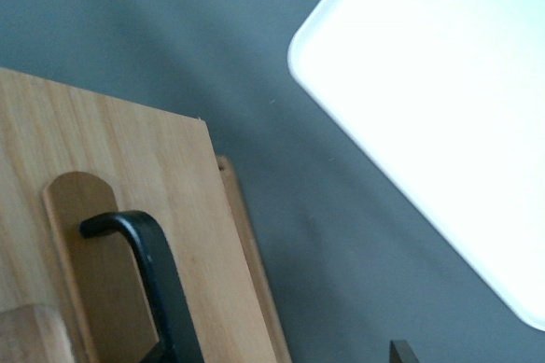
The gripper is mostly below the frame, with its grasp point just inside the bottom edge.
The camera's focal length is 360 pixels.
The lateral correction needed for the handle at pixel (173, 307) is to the left.
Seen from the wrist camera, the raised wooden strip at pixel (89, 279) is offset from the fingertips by 8.0cm left.
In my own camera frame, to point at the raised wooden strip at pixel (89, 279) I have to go up.
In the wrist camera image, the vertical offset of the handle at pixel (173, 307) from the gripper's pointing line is 2.4cm up.
